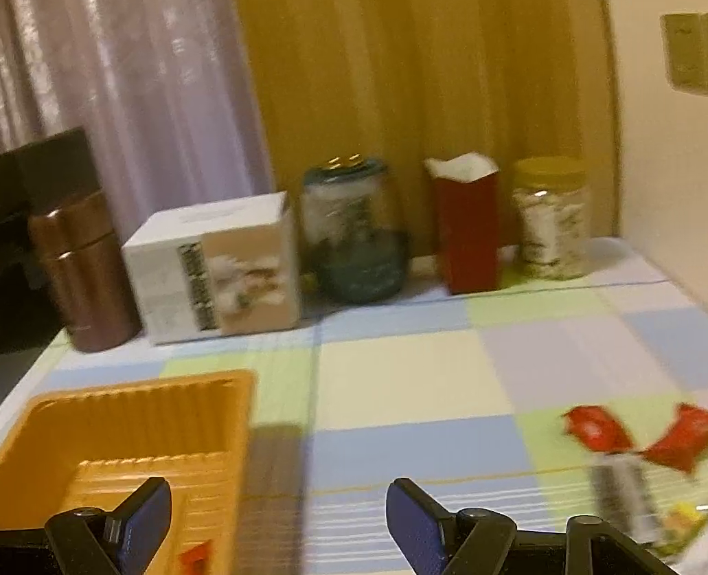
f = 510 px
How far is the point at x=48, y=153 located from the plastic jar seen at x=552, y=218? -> Just about 82.7 cm.
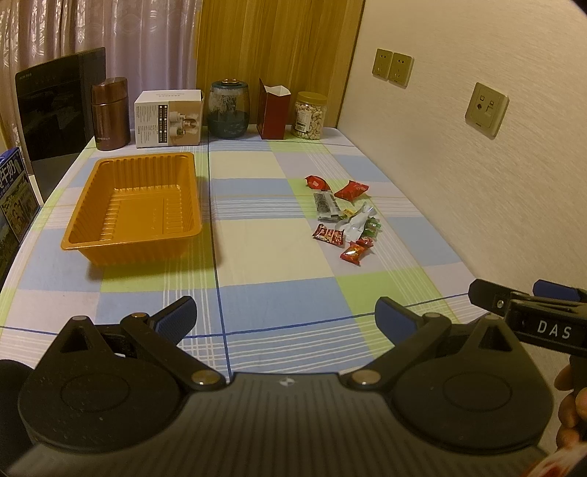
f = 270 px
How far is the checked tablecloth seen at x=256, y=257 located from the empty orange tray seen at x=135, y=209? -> Just about 25.5 cm.
